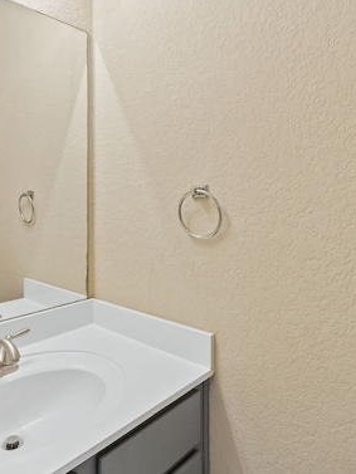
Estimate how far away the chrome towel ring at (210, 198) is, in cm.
102.3
